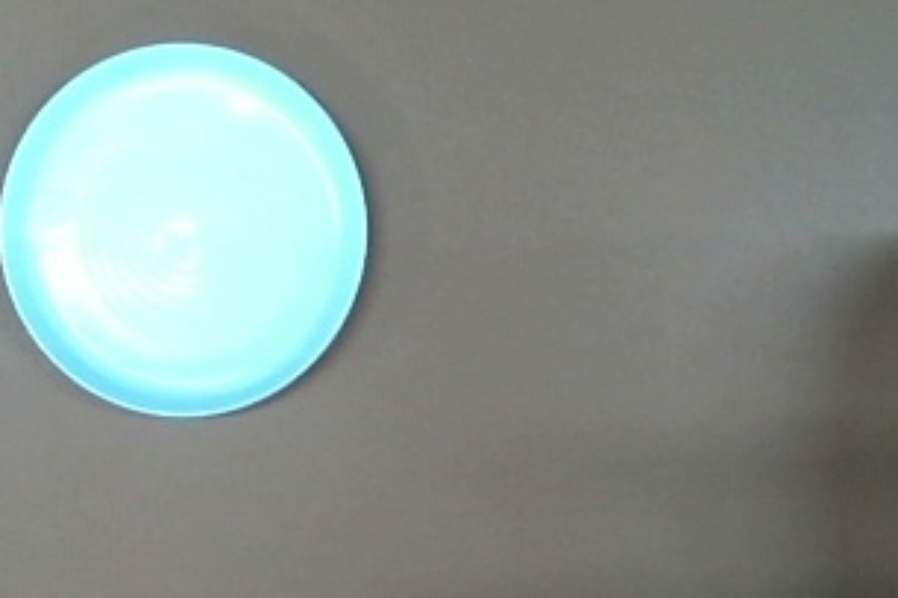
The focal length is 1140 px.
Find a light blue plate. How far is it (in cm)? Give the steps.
Position in the image: (183, 230)
Endpoints: (183, 45), (183, 417)
Span in pixels = 417 - 45 = 372 px
Actual span ≈ 18.6 cm
Depth = focal length · actual span / span in pixels = 1140 · 18.6 / 372 = 57.0 cm
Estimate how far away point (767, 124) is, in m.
0.58
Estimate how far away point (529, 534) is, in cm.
60.5
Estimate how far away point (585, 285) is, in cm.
59.0
